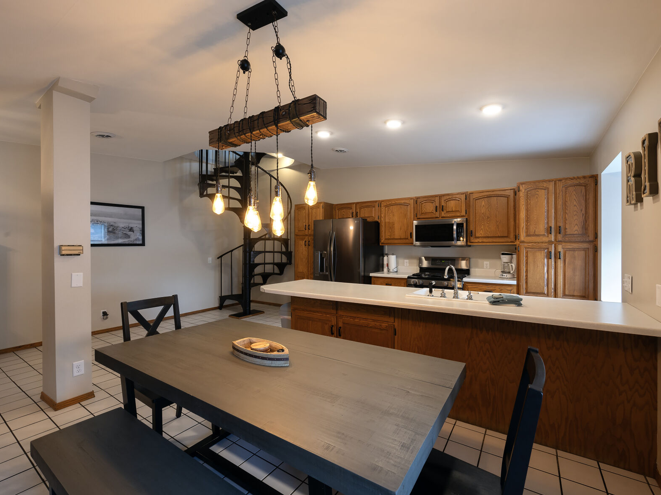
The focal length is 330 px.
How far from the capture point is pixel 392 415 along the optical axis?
1177 millimetres

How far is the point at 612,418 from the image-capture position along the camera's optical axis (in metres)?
1.94

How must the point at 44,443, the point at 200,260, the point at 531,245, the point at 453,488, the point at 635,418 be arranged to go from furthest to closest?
the point at 200,260 → the point at 531,245 → the point at 635,418 → the point at 44,443 → the point at 453,488

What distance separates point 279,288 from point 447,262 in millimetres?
2812

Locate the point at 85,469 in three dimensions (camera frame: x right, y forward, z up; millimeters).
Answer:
(-938, 1306, -852)

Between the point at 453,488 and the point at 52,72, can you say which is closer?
the point at 453,488

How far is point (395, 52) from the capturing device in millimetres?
2076

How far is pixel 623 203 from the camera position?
2417 mm

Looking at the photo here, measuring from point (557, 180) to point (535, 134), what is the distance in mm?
640

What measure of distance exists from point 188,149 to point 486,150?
3.84 metres

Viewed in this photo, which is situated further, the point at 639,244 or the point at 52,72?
the point at 52,72

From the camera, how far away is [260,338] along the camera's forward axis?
2091 mm

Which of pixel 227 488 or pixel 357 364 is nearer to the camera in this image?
pixel 227 488

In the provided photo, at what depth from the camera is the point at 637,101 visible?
7.18 ft

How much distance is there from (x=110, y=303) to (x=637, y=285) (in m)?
6.08

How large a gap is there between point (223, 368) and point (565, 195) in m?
3.82

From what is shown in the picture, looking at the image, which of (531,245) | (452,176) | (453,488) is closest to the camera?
(453,488)

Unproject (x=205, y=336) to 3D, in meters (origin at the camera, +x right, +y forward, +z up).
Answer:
(-0.81, 2.20, -0.58)

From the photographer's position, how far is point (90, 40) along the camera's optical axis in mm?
2058

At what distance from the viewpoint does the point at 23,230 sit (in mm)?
4286

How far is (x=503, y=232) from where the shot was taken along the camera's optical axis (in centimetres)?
419

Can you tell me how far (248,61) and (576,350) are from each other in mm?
2714

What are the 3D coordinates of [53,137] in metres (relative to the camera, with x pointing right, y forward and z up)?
(-2.18, 2.69, 0.87)
